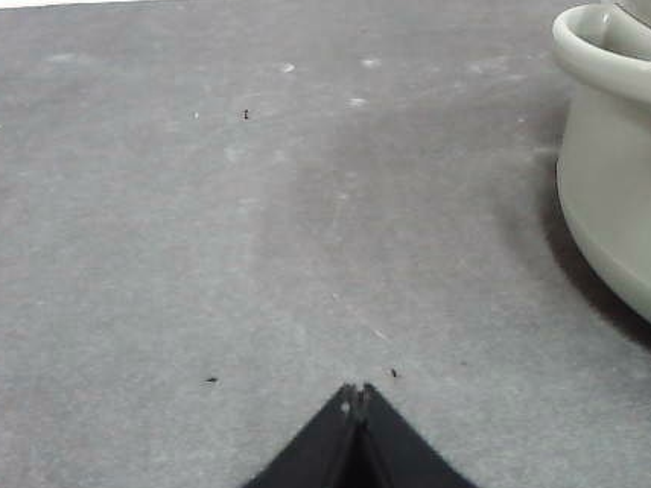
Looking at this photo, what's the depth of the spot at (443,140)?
roughly 0.426m
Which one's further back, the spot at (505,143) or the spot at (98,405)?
the spot at (505,143)
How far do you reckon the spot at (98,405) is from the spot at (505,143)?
roughly 0.278m
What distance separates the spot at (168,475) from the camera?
roughly 0.235m
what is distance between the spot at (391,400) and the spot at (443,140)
roughly 0.214m
